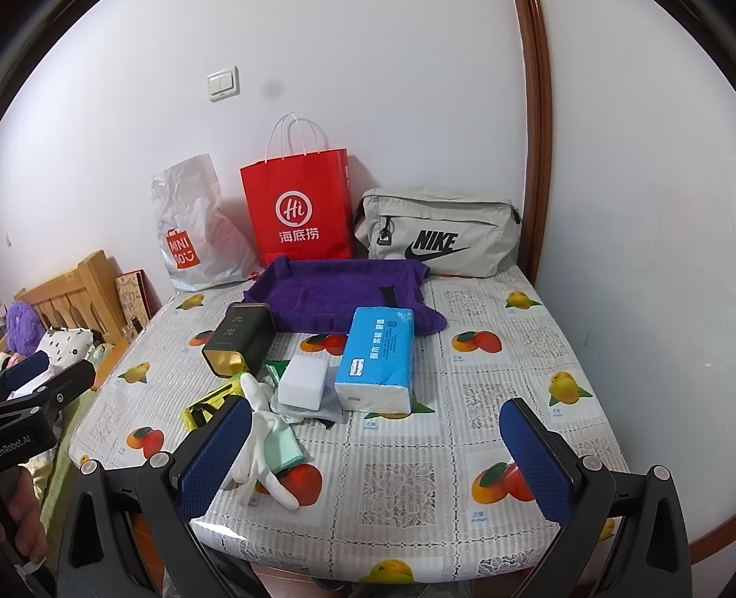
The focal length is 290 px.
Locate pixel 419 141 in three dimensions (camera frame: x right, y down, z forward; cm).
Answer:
(12.6, -39.4, 64.5)

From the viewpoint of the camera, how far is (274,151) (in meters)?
0.66

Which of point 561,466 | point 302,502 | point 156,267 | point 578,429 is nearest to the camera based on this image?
point 561,466

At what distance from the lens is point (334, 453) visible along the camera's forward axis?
30.3 cm

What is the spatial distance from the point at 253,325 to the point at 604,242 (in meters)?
0.67

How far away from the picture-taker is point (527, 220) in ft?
2.33

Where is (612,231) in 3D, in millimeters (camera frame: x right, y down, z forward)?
(472, -140, 408)

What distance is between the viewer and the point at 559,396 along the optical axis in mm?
327

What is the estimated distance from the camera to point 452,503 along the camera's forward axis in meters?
0.24

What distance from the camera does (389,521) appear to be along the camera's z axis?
22.6cm

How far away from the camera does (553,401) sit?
0.32m

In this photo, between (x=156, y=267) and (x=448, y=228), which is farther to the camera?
(x=156, y=267)

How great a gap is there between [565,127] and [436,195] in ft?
1.27

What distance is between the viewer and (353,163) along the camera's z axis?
0.68 metres

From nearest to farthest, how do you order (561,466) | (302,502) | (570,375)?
(561,466) → (302,502) → (570,375)

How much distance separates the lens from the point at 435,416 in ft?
1.10

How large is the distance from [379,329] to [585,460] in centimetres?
34.6

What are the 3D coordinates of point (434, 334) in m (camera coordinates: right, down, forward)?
(0.109, 0.058, 0.467)

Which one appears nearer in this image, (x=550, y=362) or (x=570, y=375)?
(x=570, y=375)

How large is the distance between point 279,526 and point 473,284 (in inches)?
21.97

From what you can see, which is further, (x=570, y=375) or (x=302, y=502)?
(x=570, y=375)

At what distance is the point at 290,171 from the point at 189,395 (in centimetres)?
48.2

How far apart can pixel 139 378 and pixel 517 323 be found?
71.1cm
